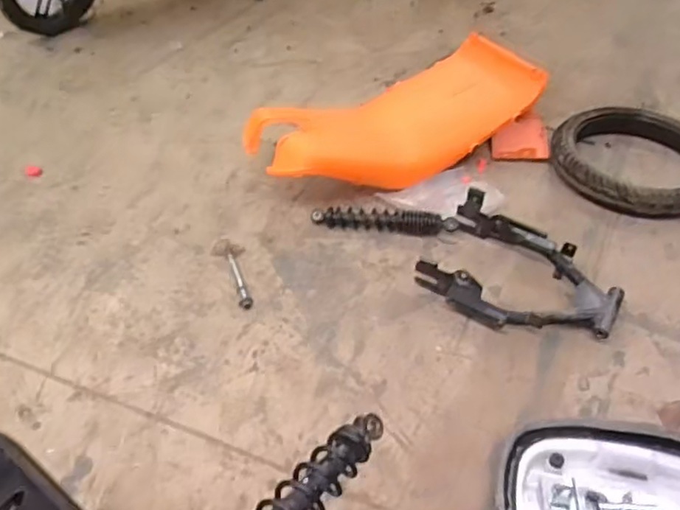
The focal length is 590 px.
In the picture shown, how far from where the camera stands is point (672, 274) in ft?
3.77

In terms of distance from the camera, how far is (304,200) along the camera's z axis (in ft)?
4.21

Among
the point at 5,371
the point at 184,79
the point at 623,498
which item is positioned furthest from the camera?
the point at 184,79

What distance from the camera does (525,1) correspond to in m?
2.02

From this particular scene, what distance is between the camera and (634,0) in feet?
6.71

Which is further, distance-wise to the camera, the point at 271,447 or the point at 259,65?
the point at 259,65

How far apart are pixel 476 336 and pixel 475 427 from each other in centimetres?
18.7

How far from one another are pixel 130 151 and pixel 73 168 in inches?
5.29

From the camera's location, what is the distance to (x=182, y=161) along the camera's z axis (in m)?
1.38

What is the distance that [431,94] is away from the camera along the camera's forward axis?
1.27 m

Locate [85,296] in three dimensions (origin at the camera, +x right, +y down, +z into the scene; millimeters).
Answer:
(-465, 76, 1077)

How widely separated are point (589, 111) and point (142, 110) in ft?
3.71

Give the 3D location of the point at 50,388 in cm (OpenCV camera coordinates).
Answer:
(-46.1, 21.3, 93.8)

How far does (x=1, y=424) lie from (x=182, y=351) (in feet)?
0.93

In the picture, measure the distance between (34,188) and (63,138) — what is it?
0.21m

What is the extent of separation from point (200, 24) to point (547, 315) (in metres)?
1.48

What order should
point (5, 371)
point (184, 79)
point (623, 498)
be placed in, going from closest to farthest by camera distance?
point (623, 498) → point (5, 371) → point (184, 79)

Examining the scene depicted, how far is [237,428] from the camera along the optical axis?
89.2cm

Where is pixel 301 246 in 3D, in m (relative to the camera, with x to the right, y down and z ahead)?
(-0.077, -0.017, 1.174)

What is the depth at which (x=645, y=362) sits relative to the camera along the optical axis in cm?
98.6

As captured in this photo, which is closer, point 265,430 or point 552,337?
point 265,430

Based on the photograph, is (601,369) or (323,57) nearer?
(601,369)

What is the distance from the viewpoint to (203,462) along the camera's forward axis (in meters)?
0.85
